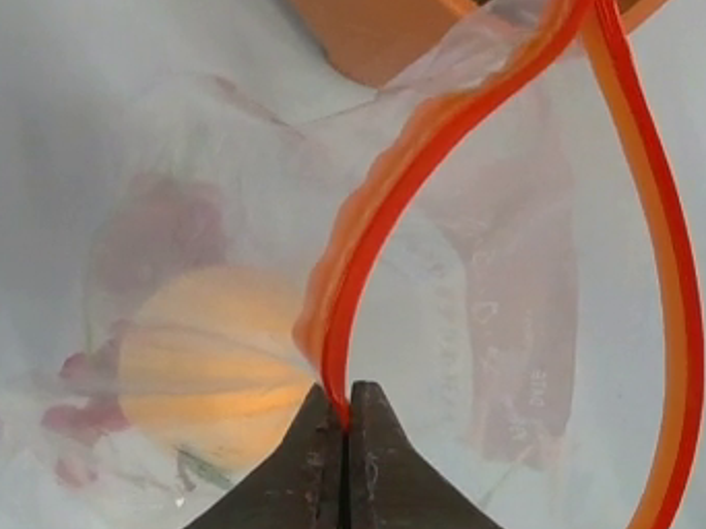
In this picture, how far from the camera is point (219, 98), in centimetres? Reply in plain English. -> Roughly 43.9 cm.
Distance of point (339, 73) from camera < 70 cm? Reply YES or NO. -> YES
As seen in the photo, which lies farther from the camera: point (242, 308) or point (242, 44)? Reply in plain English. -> Point (242, 44) lies farther out.
